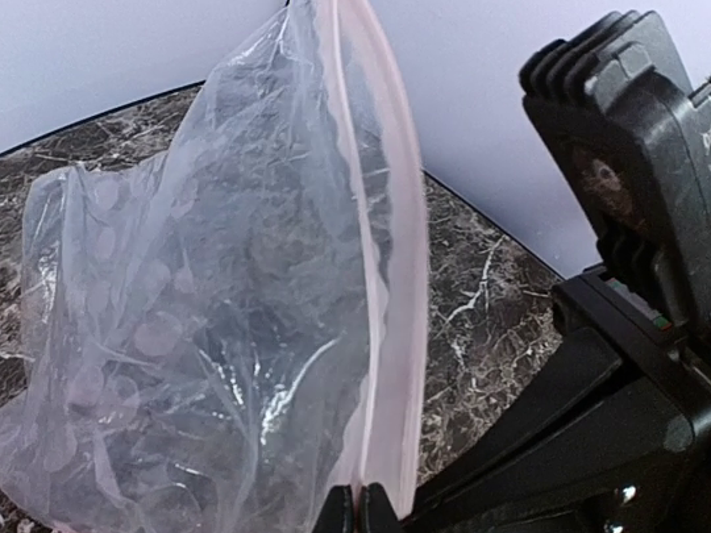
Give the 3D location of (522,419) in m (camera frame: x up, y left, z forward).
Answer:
(-0.039, -0.043, 0.106)

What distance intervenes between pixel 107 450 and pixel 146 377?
62mm

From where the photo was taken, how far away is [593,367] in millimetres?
104

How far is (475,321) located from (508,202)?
25.8 cm

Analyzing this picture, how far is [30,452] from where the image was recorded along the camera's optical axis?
243 millimetres

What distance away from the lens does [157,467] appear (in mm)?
265

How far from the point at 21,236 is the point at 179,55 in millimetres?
359

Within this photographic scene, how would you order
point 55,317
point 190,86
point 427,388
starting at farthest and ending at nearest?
point 190,86 > point 427,388 > point 55,317

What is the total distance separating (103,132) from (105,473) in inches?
15.99

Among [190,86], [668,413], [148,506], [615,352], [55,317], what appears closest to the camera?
[668,413]

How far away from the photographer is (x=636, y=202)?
67mm

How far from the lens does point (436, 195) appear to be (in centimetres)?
60.2

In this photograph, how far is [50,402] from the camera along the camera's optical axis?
0.271 m

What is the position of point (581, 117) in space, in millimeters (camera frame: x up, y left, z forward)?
(24, -36, 64)

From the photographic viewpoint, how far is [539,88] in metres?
0.070

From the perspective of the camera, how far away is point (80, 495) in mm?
235

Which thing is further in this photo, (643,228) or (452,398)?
(452,398)

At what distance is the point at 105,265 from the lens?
0.330 meters

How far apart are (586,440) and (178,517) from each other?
10.38 inches

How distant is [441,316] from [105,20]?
20.78 inches

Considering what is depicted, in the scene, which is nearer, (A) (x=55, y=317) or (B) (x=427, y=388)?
(A) (x=55, y=317)

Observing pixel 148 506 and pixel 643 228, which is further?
pixel 148 506

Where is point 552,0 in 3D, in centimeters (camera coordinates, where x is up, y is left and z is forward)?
(33.9, -25.4, 47.3)
